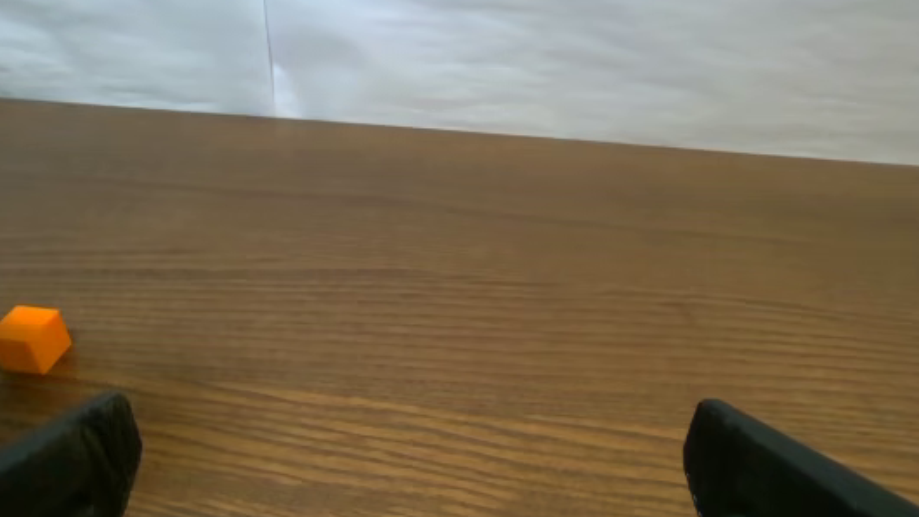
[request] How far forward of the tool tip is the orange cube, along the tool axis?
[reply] I'd say 174 mm.
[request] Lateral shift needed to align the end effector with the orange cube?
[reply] For the orange cube: 213 mm to the left.
